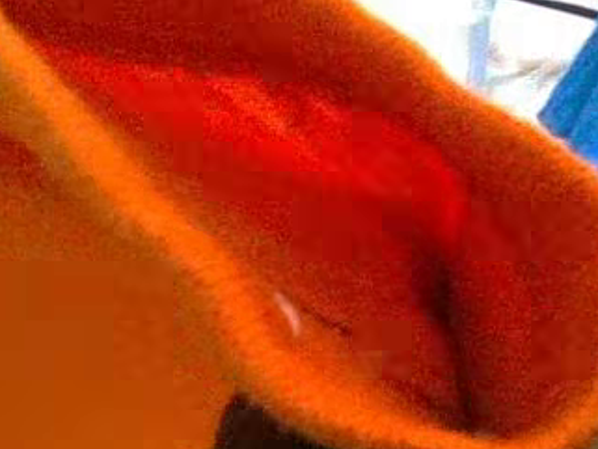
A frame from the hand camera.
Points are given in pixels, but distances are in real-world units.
(1) Distance, point [401, 192] to point [535, 194]? A rough figure will do.
Solution: 2 cm
(2) Is the gap between the camera and point [401, 192] smaller than 15 cm?
Solution: yes
(3) Compute the depth of point [321, 151] in camera coordinates. A rough figure will do.
Solution: 8 cm
(4) Is it the case that point [289, 142] lies farther from the camera than point [584, 209]?
Solution: yes
(5) What's the camera depth reading for point [535, 194]? A rough figure will do.
Solution: 6 cm
(6) Estimate the true distance between point [289, 142] and point [584, 209]. A rough figure will do.
Solution: 4 cm
